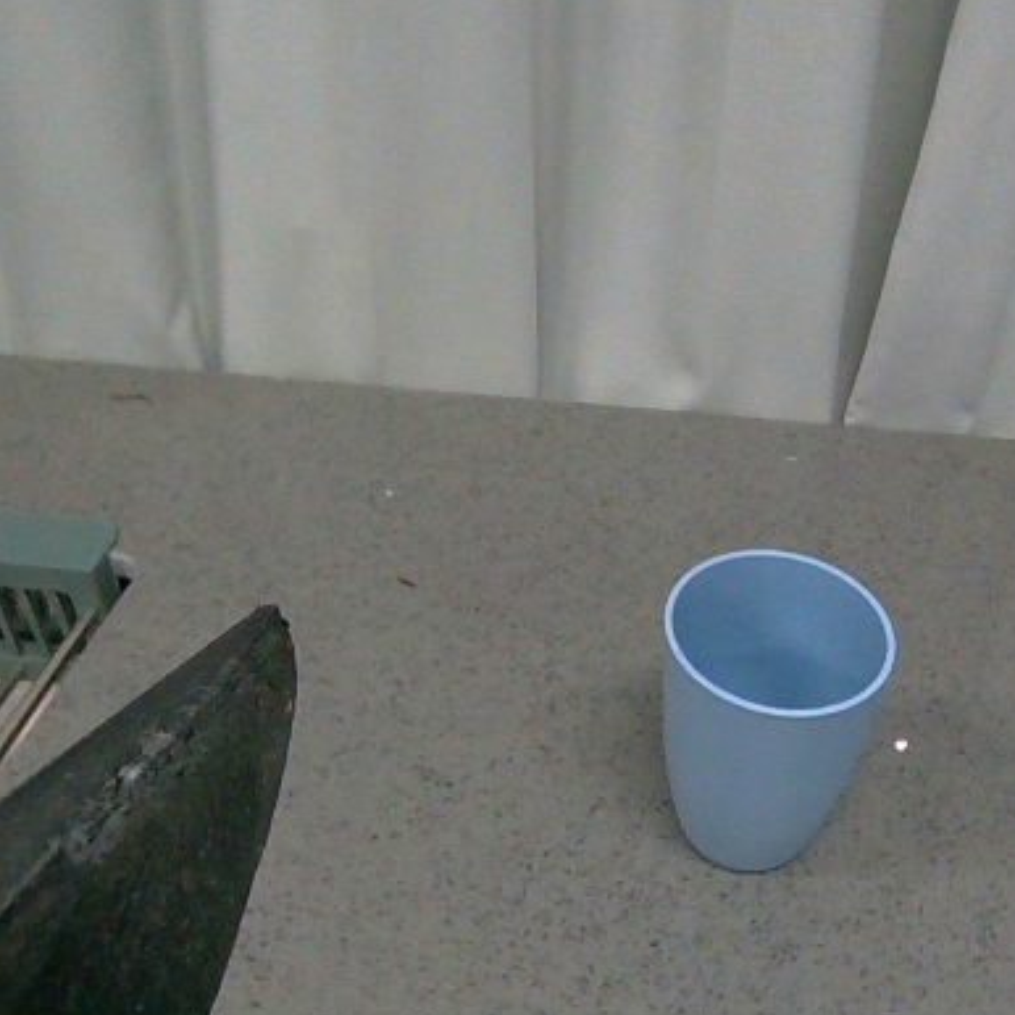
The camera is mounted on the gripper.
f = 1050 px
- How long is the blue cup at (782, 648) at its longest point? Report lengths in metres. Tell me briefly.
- It comes to about 0.114 m.
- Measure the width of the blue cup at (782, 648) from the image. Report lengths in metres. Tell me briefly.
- Somewhere near 0.072 m.
